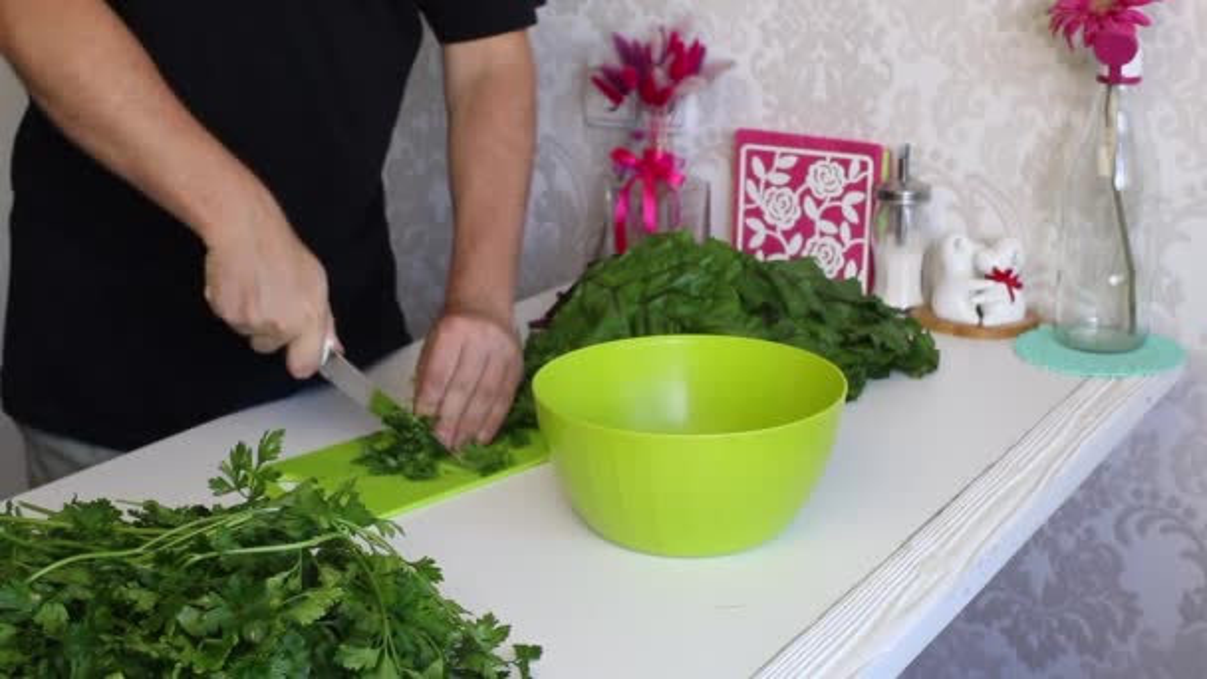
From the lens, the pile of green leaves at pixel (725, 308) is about 1.970 m away.
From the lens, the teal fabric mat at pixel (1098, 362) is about 2.051 m away.
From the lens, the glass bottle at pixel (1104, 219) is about 2.101 m away.
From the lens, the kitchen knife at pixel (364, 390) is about 1.887 m away.
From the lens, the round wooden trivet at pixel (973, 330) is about 2.147 m away.
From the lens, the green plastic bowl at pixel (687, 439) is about 1.624 m away.
